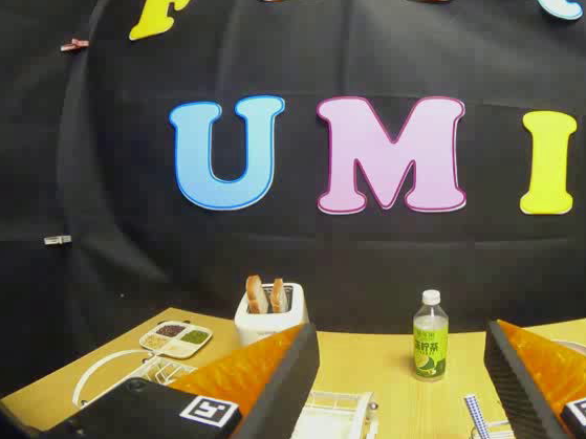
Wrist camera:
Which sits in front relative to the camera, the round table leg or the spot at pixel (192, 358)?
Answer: Round table leg not found
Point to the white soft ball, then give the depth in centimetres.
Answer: Not in view
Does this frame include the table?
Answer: Yes
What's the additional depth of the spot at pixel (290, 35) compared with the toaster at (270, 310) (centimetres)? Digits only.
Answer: 11.6
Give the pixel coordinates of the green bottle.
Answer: (431, 336)
